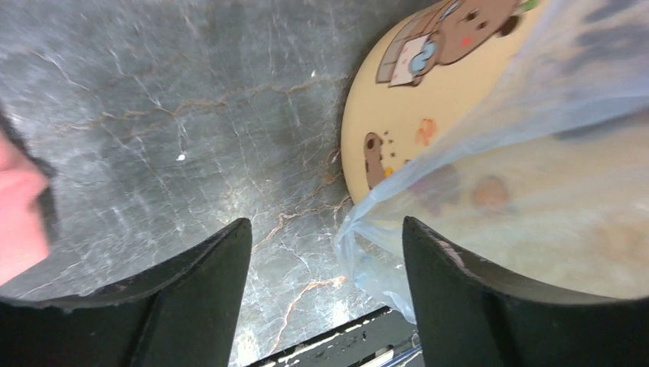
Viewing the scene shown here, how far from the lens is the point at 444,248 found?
104 millimetres

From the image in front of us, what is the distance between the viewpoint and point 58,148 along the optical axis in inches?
6.43

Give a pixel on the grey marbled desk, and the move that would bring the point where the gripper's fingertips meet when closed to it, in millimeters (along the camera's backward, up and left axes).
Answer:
[168, 115], offset (-39, 58, 90)

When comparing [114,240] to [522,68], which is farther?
[114,240]

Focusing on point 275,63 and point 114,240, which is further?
point 275,63

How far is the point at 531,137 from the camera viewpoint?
13.3cm

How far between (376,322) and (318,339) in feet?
0.212

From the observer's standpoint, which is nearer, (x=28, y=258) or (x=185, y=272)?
(x=185, y=272)

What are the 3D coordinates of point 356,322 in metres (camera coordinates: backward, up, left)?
(-0.304, -0.127, -0.024)

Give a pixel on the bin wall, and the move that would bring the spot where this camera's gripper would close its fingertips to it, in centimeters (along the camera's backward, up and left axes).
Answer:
(398, 99), offset (-4.6, 6.9, -4.2)

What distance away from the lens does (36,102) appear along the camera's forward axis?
0.156 metres

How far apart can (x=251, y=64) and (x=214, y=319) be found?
0.525 feet

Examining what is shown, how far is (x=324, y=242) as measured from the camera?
266mm

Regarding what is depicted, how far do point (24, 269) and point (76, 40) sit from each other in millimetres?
111

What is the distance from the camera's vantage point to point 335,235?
0.890ft

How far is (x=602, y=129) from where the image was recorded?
11.6 cm

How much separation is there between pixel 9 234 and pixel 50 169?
3.7cm

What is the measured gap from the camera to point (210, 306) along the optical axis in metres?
0.098

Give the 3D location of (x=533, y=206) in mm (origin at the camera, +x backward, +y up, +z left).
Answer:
(-138, -9, -86)
